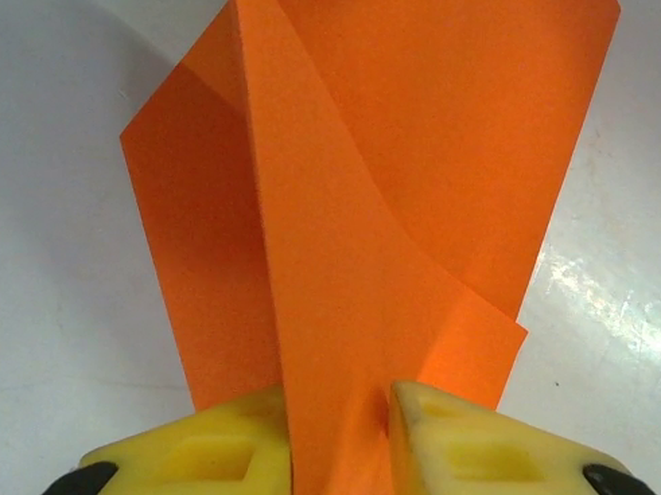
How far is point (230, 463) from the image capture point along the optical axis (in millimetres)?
75

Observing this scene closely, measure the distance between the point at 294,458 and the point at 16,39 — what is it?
0.398 feet

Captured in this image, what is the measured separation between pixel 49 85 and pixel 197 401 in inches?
3.26

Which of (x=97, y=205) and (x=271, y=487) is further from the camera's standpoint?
(x=97, y=205)

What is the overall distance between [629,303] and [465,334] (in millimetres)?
42

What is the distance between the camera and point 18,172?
119mm

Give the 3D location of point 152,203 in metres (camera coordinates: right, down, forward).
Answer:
(-0.040, -0.010, 0.119)

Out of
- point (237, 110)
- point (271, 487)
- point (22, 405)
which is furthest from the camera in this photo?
point (237, 110)

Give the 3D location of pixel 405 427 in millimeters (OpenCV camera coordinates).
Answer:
(11, 25, 76)

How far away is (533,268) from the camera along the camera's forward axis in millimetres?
121

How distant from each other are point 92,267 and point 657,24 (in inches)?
6.43

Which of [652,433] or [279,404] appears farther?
[652,433]

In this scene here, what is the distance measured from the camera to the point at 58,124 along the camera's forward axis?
123mm

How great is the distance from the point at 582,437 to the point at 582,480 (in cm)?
5.6

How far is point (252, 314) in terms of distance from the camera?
11.1cm

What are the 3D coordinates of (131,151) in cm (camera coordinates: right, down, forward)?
(-4.6, -2.2, 12.2)

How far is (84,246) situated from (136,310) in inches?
0.73

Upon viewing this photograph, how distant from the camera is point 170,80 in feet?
0.42

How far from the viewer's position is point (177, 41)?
0.433ft

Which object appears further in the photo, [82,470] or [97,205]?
[97,205]

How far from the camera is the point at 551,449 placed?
6.8 centimetres

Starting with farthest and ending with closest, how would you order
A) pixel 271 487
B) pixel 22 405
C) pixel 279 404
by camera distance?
pixel 22 405
pixel 279 404
pixel 271 487

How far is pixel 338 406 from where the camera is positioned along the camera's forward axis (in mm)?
79
